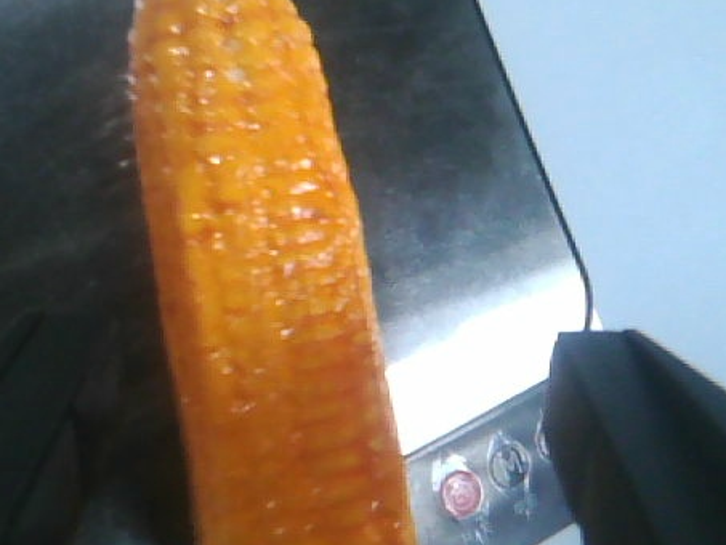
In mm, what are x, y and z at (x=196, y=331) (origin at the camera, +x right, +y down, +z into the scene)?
(-27, 9, 130)

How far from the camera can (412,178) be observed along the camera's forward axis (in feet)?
0.588

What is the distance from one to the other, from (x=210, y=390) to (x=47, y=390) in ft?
0.131

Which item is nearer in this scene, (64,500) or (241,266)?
(64,500)

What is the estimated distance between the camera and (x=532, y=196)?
0.188 metres

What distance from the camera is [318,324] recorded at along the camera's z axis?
5.21 inches

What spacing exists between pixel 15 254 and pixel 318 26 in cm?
8.0

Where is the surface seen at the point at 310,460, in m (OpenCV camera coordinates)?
(-0.008, 0.030, 0.129)

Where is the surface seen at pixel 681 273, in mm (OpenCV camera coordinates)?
(98, 0, 246)

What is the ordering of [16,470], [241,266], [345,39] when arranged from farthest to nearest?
[345,39] → [241,266] → [16,470]

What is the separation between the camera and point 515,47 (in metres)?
0.231

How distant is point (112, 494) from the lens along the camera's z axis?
16.0 cm

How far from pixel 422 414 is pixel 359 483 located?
51mm

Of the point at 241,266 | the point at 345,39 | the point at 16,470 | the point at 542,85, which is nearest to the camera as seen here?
the point at 16,470

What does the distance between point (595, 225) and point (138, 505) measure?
0.491 feet

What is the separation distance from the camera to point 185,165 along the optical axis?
0.129 m

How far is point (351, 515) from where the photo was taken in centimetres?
13.0

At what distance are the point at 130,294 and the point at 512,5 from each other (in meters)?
0.144

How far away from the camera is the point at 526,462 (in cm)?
20.2

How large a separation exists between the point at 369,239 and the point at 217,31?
6.2cm

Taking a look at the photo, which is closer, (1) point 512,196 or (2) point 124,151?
(2) point 124,151

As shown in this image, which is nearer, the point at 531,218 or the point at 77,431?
the point at 77,431

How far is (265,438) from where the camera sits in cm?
12.8
